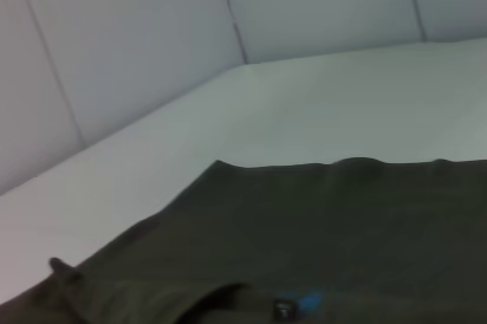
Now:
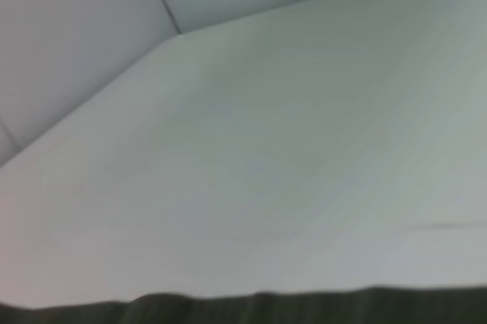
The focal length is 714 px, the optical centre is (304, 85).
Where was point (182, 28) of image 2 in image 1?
[251, 60]
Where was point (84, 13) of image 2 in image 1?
[165, 30]
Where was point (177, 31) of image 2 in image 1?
[246, 61]
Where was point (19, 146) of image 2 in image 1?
[85, 143]
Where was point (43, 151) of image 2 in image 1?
[107, 151]
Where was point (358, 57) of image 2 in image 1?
[426, 103]
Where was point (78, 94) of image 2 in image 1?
[146, 105]
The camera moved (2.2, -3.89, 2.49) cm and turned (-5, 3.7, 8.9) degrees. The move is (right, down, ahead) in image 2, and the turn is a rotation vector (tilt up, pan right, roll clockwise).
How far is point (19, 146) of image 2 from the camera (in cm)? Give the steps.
Match in image 1: (85, 143)
Lens distortion: small
Without the rotation = (85, 143) rotated by (5, -3.7, -8.9) degrees = (42, 119)
Parallax in y = 119 - 146 = -27 px
Pixels from centre = 119 - 85 = 34 px
Depth = (focal length * move down - pixels from centre * move ahead) / parallax = (714 * (-3.89) - 34 * 2.49) / (-27) = (-2777.46 - 84.66) / (-27) = -2862.12 / (-27) = 106.0 cm
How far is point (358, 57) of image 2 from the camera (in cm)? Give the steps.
Match in image 1: (426, 103)
Lens distortion: small
Without the rotation = (426, 103) rotated by (5, -3.7, -8.9) degrees = (376, 26)
Parallax in y = 26 - 57 = -31 px
Pixels from centre = 26 - 85 = -59 px
Depth = (focal length * move down - pixels from centre * move ahead) / parallax = (714 * (-3.89) - (-59) * 2.49) / (-31) = (-2777.46 - (-146.91)) / (-31) = -2630.55 / (-31) = 84.9 cm
